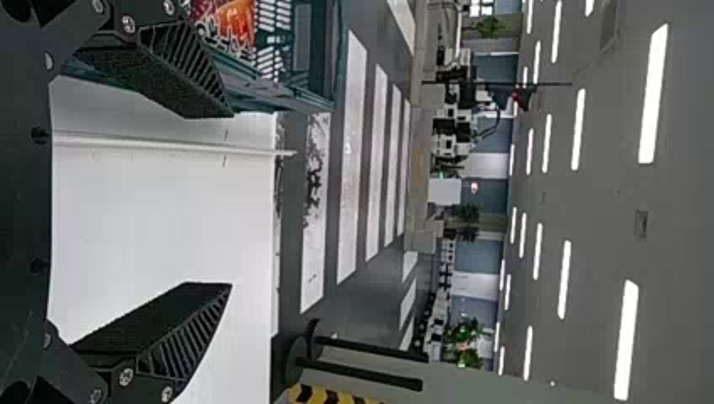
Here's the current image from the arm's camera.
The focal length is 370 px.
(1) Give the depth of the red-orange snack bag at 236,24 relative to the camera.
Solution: 14.8 inches
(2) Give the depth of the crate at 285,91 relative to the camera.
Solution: 14.6 inches
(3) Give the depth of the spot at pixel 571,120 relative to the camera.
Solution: 242.4 inches
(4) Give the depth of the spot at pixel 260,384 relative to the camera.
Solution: 25.4 inches
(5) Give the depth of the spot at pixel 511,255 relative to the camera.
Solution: 469.7 inches
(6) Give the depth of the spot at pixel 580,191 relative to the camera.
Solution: 212.9 inches
